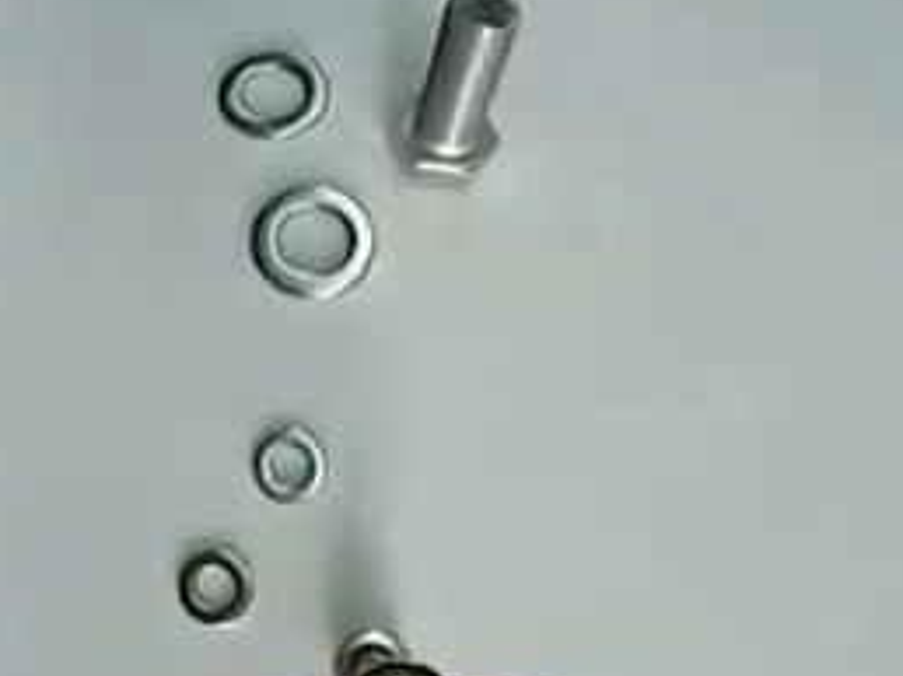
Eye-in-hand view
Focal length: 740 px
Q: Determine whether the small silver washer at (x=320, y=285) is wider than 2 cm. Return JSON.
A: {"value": true}
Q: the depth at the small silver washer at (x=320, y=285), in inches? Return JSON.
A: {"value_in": 8}
